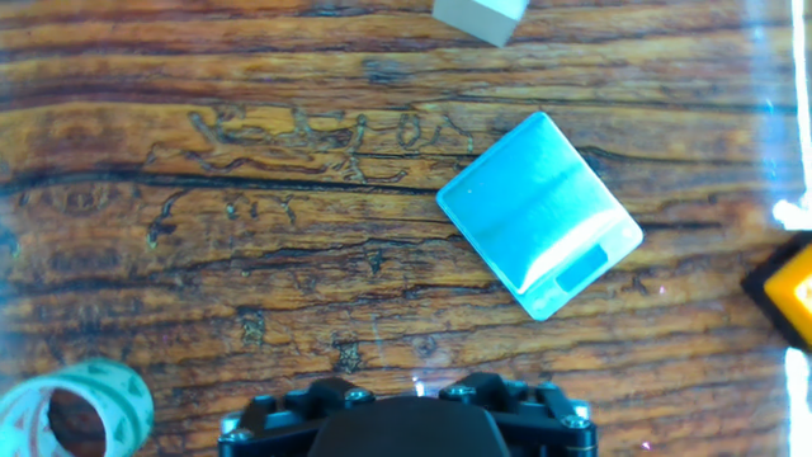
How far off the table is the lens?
Around 43.7 centimetres.
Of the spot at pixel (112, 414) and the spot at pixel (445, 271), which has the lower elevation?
The spot at pixel (445, 271).
